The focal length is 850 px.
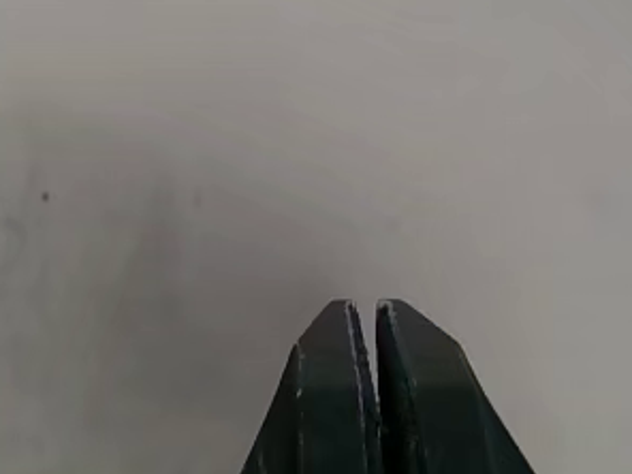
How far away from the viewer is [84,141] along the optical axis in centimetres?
15.2

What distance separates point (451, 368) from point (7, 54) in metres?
0.11

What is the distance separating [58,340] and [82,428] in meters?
0.01

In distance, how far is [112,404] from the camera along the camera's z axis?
13.1 centimetres

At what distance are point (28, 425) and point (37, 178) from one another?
44 millimetres

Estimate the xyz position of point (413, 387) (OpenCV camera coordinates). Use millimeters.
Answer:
(9, 13, 76)

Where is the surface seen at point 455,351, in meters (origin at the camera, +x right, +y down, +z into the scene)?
(0.014, 0.011, 0.084)

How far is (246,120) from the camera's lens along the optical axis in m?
0.17

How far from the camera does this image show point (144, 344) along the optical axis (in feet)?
0.45

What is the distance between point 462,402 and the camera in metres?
0.07

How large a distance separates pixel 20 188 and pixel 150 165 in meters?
0.02

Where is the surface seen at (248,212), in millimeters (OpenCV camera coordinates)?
(-13, -5, 158)

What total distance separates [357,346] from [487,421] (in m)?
0.02

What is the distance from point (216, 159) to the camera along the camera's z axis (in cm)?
16.1

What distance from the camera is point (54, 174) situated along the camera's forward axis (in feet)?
0.48

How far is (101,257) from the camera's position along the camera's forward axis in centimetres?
14.3

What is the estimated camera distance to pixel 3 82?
5.97 inches
